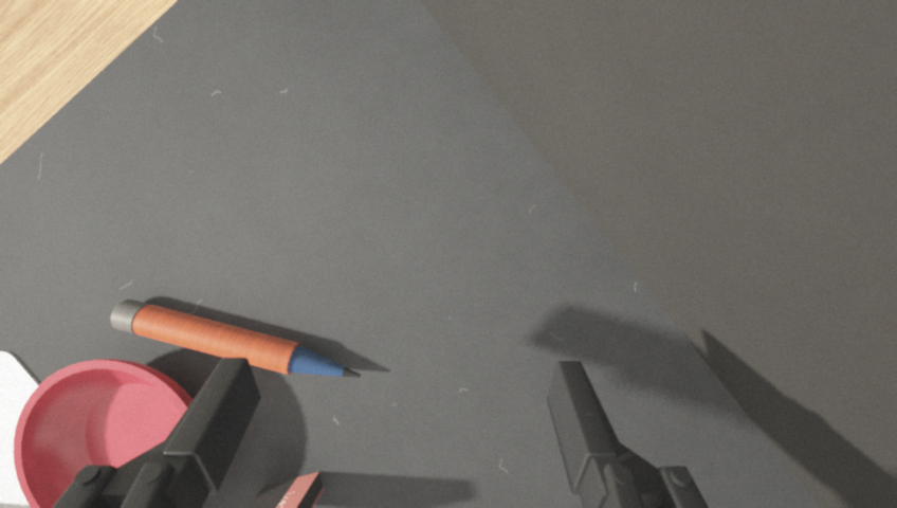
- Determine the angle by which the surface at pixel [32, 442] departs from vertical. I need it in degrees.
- 19°.
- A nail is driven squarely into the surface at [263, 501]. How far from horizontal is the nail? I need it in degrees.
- 0°.
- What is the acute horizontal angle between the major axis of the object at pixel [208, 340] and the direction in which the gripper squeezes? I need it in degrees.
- 13°.
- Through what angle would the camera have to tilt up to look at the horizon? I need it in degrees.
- 86°.
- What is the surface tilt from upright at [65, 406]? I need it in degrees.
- 45°.
